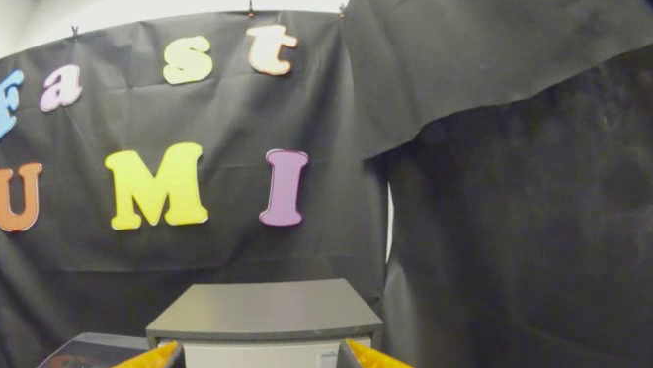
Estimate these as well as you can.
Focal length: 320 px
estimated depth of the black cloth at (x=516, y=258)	52cm
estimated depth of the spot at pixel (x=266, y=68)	107cm
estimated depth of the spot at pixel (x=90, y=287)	87cm
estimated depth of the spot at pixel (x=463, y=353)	63cm
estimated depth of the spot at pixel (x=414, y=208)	90cm
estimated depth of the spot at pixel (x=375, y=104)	92cm
